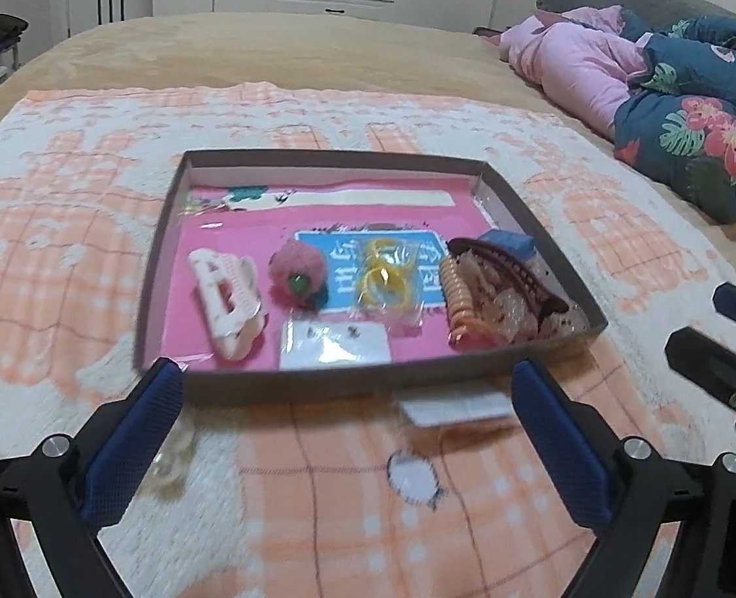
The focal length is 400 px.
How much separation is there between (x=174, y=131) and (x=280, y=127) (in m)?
0.132

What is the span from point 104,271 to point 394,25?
161.1 cm

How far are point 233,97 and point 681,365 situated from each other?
0.594 meters

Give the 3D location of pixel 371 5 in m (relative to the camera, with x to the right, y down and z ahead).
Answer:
(0.051, -1.915, 2.139)

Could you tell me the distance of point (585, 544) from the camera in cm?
17.0

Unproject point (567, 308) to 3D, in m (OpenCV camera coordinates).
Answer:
(0.138, 0.010, 0.254)

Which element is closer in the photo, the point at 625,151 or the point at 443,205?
the point at 443,205

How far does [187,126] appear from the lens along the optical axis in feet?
1.387

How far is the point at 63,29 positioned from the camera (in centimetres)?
188.0

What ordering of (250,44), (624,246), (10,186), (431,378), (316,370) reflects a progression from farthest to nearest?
(250,44) → (624,246) → (10,186) → (431,378) → (316,370)

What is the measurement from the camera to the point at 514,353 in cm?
23.0

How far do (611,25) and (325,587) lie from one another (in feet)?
6.165

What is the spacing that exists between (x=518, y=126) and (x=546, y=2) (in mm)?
1748

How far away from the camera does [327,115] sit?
1.603 feet

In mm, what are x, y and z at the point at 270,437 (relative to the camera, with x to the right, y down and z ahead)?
(-50, 74, 199)

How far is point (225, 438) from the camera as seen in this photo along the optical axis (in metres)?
0.193

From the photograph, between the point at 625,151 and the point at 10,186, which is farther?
the point at 625,151

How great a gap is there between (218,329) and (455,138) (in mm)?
422

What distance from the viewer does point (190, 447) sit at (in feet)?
0.603

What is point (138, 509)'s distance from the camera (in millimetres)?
152

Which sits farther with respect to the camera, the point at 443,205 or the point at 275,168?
the point at 443,205

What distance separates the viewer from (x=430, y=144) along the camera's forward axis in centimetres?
47.4

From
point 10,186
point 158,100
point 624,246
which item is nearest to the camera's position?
point 10,186
